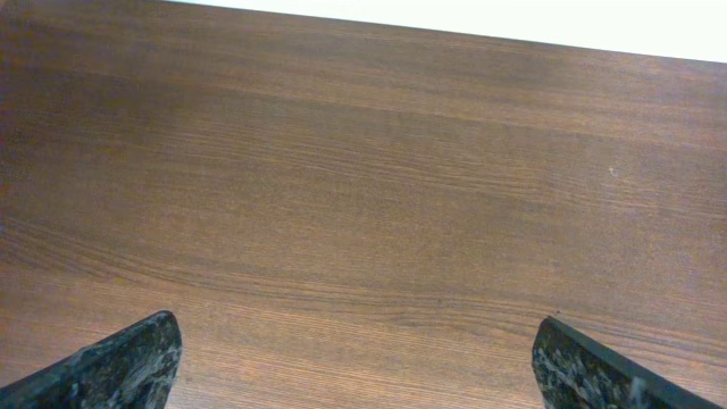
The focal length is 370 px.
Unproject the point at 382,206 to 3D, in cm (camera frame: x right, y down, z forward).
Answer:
(2.2, 0.1, 46.0)

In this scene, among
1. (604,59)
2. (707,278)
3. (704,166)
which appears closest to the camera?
(707,278)

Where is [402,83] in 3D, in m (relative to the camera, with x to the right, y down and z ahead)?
(0.054, -0.171, 0.519)

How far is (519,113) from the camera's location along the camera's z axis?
0.503 meters

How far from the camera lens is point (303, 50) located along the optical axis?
1.766 feet

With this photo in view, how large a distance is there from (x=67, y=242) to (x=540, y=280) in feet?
1.868

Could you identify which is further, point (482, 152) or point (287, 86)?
point (287, 86)

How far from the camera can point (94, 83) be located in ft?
1.711

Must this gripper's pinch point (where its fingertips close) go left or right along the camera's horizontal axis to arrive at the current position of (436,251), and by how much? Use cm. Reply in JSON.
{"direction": "right", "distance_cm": 8.7}

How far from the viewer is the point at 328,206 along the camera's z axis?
1.510 feet

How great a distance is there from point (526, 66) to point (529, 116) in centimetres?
8.3

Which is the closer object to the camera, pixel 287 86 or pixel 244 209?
pixel 244 209

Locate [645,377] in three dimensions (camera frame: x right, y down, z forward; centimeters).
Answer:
(5.0, 3.1, 6.5)

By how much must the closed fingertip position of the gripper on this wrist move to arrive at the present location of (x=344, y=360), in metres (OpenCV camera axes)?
(-0.020, 0.136, 0.306)

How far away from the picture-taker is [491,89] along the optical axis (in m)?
0.516

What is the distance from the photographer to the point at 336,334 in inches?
16.13

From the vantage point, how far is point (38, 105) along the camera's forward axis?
1.671 feet

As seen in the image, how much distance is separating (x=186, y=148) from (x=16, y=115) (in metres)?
0.249

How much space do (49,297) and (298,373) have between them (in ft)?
1.000

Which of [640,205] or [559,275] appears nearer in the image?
[559,275]

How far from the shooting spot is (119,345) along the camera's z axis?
0.237 feet

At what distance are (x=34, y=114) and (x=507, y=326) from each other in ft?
2.217

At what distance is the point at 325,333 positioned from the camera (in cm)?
41.0

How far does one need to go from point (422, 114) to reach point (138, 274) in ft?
1.339

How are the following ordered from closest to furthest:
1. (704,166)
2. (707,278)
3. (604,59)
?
(707,278) → (704,166) → (604,59)

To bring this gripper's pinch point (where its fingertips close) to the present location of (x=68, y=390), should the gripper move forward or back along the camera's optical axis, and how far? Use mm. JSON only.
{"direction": "back", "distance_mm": 36}

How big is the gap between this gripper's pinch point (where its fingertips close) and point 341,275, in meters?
0.341
